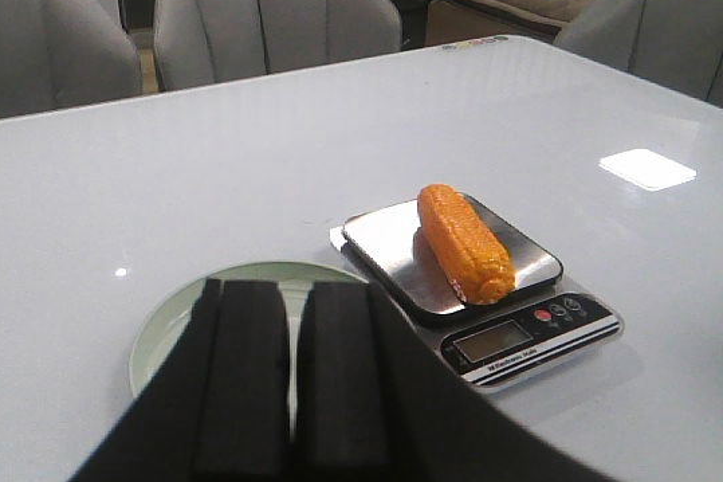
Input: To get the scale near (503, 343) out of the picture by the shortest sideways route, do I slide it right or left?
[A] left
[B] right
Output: [B]
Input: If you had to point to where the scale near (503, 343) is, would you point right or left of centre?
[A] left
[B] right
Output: [B]
